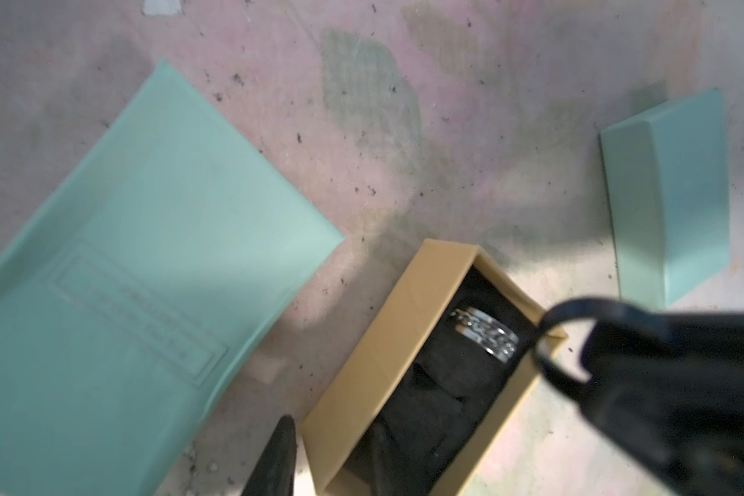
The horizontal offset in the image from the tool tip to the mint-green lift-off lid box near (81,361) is 4.7 cm to the left.
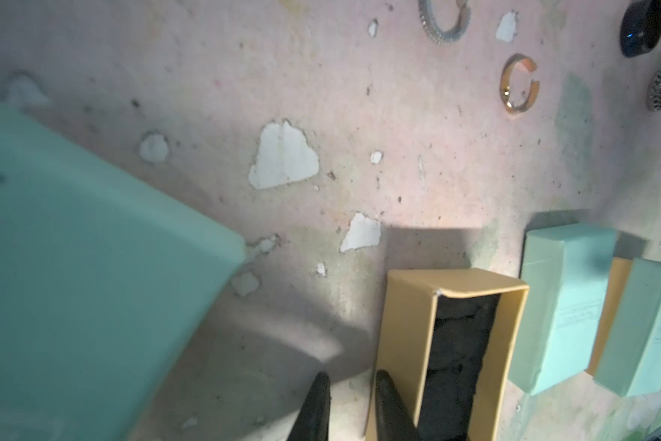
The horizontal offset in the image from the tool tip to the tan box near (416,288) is 2.1 cm to the right.
